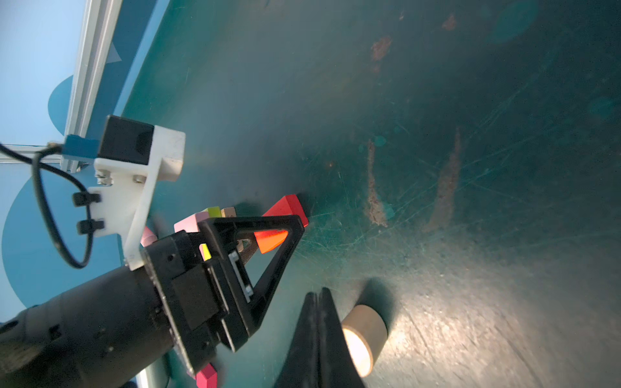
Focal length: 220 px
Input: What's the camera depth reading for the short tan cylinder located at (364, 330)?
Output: 5.6in
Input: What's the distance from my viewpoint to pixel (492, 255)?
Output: 4.7in
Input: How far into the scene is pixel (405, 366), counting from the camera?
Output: 5.9in
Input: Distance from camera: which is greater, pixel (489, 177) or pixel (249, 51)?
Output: pixel (249, 51)
